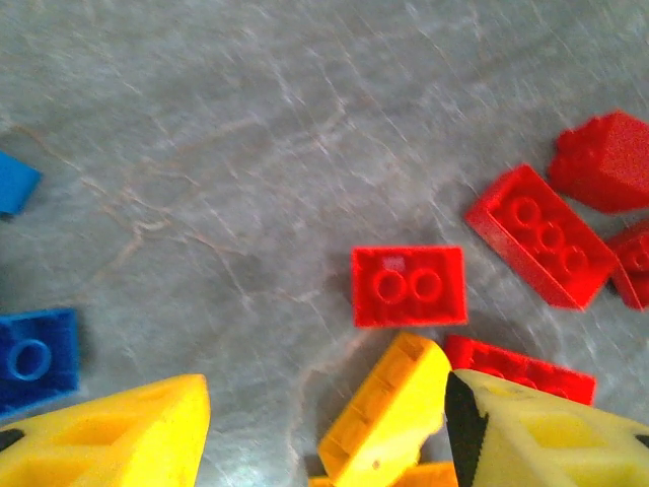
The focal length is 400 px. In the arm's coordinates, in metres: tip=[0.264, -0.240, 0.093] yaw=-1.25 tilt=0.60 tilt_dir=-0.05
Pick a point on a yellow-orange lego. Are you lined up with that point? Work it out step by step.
Yellow-orange lego: pixel (372, 441)
Going straight down, the gripper lands at: (282, 344)
Gap right in the image ≈ 0.029 m
Gap up in the image ≈ -0.032 m
Image right, in the arm's axes = (cos(yaw), sin(yaw)) = (cos(-1.25), sin(-1.25)) = (0.315, -0.949)
Image up, in the arm's axes = (-sin(yaw), cos(yaw)) = (0.949, 0.315)
Move = gap right × image right + gap up × image up = 0.029 × (0.315, -0.949) + (-0.032) × (0.949, 0.315) = (-0.021, -0.038) m
New position = tip + move = (0.264, -0.240) + (-0.021, -0.038) = (0.243, -0.278) m
Distance to move = √((-0.021)² + (-0.038)²) = 0.043 m
Lined up (within 0.02 m)? 0.043 ≥ 0.02, so no
